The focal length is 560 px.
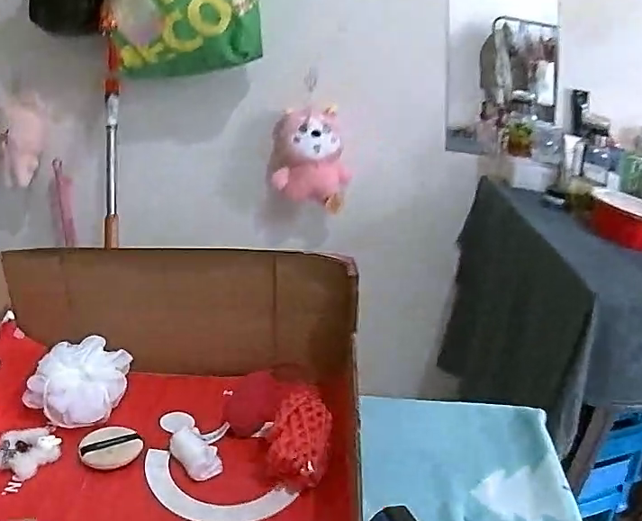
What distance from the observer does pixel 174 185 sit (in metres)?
1.396

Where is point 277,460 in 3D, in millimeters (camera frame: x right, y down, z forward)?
(-29, 147, 393)

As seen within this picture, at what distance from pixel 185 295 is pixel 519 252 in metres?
0.764

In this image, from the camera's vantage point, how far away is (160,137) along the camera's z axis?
53.04 inches

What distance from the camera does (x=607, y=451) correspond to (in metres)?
1.136

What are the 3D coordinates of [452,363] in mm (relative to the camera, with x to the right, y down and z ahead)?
(371, 265, 1494)

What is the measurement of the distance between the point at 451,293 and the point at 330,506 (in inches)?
45.89

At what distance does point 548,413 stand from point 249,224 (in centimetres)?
88.6

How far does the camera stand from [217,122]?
1339 mm

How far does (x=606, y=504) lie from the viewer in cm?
120.8

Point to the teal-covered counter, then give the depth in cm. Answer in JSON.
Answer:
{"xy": [483, 507], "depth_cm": 41.6}

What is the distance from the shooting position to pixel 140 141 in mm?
1353

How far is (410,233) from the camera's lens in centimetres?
143.9

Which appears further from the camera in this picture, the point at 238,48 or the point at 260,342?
the point at 238,48

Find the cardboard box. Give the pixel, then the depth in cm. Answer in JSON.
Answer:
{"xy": [311, 327], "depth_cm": 52.9}

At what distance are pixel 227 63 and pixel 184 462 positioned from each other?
940 millimetres

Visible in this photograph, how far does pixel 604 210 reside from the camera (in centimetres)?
103.1

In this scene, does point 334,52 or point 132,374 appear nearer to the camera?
point 132,374

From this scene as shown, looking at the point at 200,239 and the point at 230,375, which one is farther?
the point at 200,239
